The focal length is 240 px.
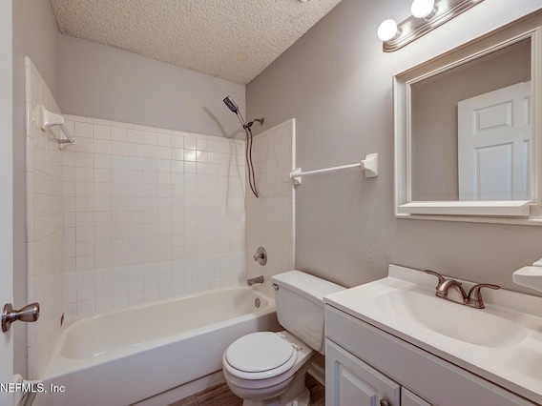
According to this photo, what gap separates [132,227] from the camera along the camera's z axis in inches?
75.9

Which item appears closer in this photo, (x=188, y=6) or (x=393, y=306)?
(x=393, y=306)

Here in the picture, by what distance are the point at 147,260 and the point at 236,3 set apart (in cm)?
194

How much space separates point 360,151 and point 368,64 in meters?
0.46

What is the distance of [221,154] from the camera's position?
2338mm

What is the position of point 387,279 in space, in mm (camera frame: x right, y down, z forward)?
(565, 372, 1181)

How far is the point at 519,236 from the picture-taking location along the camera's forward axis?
842 millimetres

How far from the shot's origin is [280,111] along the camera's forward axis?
6.53 ft

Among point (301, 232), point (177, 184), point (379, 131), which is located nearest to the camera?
point (379, 131)

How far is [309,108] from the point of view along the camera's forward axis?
1.70 metres

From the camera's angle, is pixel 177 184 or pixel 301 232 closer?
pixel 301 232

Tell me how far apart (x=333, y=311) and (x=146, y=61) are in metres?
2.29

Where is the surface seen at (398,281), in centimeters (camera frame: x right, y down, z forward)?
(60, 37, 115)

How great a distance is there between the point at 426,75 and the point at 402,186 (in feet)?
1.63

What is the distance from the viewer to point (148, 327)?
6.29 ft

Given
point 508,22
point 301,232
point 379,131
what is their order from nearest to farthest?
point 508,22, point 379,131, point 301,232

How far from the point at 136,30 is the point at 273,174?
1410mm

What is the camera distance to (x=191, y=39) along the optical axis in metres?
1.77

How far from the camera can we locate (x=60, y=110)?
5.50ft

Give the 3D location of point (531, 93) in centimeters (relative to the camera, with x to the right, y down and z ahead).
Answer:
(87, -37, 82)

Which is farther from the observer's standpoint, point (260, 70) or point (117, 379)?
point (260, 70)

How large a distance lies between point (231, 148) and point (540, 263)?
85.4 inches

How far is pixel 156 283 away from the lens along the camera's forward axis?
202cm
